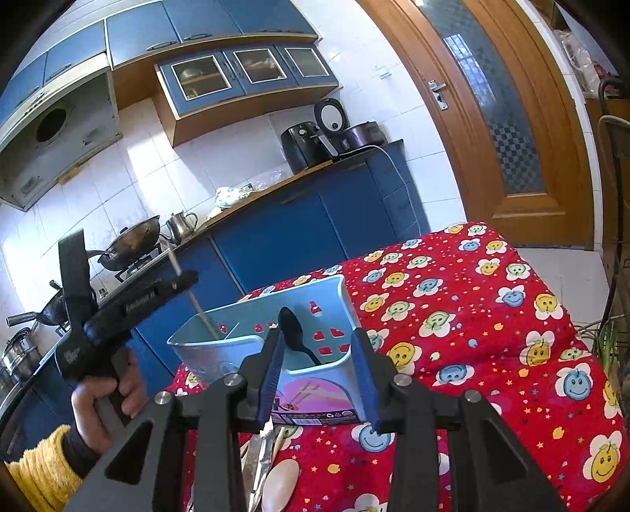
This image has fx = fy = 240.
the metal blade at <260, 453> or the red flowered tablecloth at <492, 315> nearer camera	the metal blade
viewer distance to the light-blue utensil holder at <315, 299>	19.9 centimetres
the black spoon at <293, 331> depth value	20.3 centimetres
